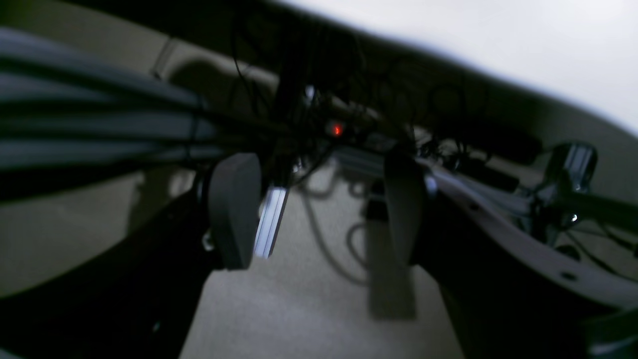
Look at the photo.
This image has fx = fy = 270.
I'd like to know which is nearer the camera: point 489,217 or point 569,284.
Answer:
Point 569,284.
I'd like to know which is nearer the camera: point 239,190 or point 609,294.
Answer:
Point 609,294.
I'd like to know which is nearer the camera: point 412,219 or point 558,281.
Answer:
Point 558,281.
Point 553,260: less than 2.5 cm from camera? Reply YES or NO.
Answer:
NO.
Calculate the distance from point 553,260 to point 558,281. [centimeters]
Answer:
0.9 cm.
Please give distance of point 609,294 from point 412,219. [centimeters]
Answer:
4.6 cm.
